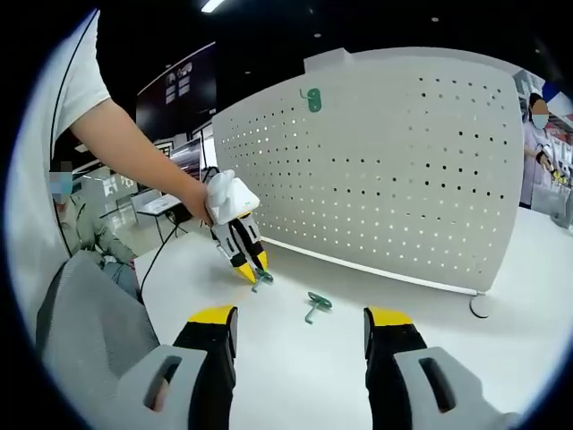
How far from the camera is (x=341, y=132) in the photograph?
0.28 meters

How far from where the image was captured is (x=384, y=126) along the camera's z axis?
0.23 m

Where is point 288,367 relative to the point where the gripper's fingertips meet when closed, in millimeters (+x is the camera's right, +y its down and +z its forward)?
(-22, 123, 51)

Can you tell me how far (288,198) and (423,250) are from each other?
283mm

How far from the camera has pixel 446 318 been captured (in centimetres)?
19.1

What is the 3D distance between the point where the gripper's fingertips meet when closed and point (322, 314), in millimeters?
159

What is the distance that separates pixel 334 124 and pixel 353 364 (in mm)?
347

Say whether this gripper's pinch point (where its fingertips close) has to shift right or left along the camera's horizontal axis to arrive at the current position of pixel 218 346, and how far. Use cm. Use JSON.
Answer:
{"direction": "left", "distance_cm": 4.6}

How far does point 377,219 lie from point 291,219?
0.628ft

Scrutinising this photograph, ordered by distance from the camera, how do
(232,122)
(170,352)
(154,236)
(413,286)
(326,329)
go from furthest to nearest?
(154,236) > (232,122) > (413,286) > (326,329) > (170,352)

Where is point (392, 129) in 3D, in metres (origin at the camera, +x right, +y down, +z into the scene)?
(0.137, -0.131, 0.227)

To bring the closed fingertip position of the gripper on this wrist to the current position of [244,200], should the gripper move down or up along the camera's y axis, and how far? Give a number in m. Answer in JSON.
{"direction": "up", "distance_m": 0.086}

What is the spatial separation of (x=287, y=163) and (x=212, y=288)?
292mm

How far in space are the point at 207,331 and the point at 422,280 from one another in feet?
1.10

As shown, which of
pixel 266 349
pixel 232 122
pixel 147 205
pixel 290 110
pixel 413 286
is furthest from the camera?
pixel 147 205

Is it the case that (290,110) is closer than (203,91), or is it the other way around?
(290,110)

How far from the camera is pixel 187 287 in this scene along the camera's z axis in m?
0.33

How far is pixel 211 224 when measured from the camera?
0.31m

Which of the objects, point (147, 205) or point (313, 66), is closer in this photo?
point (147, 205)

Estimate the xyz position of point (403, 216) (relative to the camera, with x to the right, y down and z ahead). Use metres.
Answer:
(0.166, -0.007, 0.264)

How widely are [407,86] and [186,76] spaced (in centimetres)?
83.3

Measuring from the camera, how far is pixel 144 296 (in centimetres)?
29.3

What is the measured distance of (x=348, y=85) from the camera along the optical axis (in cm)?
23.5

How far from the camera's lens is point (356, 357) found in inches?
7.07

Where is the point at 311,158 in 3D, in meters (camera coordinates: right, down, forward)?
(0.025, -0.113, 0.332)

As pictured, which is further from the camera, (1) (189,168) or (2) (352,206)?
(1) (189,168)

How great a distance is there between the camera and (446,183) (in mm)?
204
